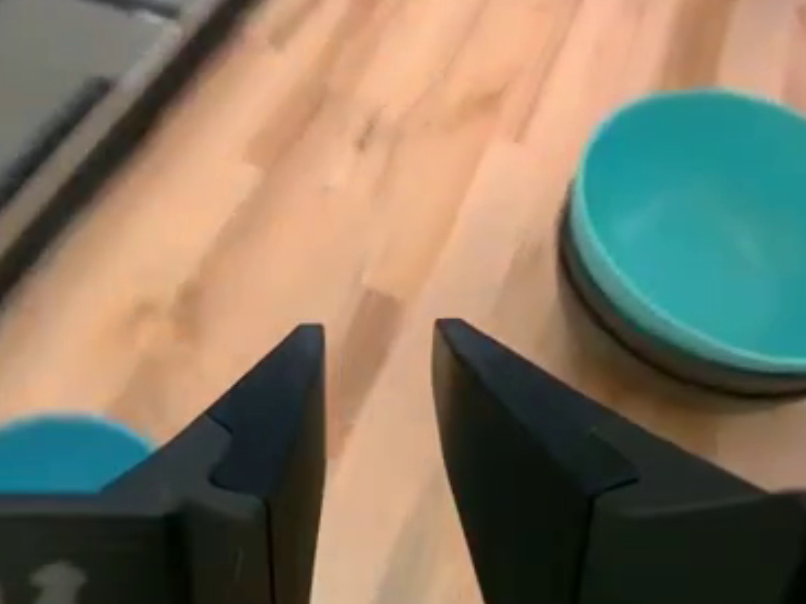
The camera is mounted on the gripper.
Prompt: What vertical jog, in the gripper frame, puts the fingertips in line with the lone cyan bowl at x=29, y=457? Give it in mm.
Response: 146 mm down.

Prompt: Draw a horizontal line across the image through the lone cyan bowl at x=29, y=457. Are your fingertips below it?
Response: No.

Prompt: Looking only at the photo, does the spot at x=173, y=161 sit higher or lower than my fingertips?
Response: Higher.

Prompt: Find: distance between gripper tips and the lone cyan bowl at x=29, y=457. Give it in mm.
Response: About 257 mm.

